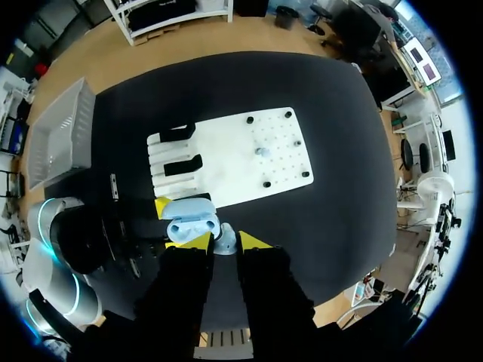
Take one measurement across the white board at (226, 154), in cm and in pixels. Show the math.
True size ≈ 15.8 cm
Edge pixels: (218, 118), (238, 203)
Size in pixels = √((238 − 218)² + (203 − 118)²) = 87 px
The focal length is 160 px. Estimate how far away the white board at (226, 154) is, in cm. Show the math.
Depth = focal length × true size / size in pixels = 160 × 15.8 / 87 = 29.1 cm
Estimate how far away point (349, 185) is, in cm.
29.3
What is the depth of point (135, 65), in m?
1.07
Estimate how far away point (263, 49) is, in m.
1.14
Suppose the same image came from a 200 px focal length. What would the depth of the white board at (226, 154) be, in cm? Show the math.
Depth = focal length × true size / size in pixels = 200 × 15.8 / 87 = 36.3 cm
